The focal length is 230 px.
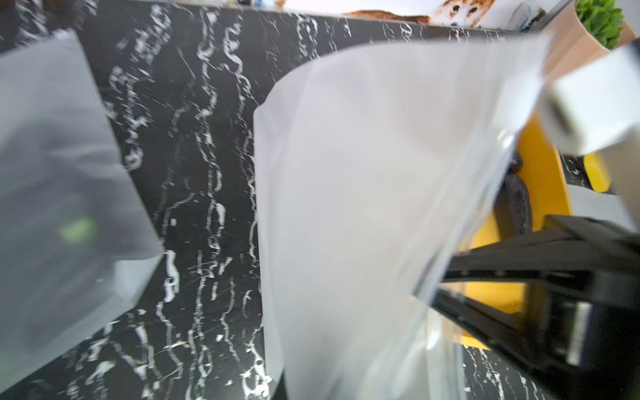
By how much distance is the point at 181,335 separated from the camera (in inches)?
9.50

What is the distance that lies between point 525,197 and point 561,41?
276 mm

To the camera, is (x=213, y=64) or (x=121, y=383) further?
(x=213, y=64)

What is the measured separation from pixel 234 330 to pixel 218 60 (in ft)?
1.157

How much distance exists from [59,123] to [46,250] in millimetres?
142

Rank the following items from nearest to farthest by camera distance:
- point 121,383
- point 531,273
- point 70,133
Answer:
point 531,273
point 121,383
point 70,133

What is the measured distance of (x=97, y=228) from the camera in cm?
24.6

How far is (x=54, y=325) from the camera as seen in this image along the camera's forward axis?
217 mm

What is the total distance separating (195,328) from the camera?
246 mm

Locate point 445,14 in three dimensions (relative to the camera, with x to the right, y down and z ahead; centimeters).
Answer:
(27.7, -38.4, 51.0)

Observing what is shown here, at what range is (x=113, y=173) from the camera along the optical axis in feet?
0.869

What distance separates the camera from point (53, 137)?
258 mm

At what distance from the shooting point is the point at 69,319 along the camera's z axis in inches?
8.68

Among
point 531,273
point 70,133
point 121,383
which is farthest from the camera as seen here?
point 70,133

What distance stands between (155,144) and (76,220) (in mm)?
112

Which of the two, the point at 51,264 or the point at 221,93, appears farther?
the point at 221,93

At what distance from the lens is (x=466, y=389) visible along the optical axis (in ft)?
0.980

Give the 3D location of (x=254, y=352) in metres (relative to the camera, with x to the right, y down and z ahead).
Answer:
(-0.073, 0.157, 0.254)

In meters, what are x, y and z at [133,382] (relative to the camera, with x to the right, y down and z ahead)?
(-0.182, 0.167, 0.222)

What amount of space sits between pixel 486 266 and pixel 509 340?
3.2 centimetres

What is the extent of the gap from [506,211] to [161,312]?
0.481 m

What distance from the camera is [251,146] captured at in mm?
319

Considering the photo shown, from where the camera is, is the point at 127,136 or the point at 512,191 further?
the point at 512,191
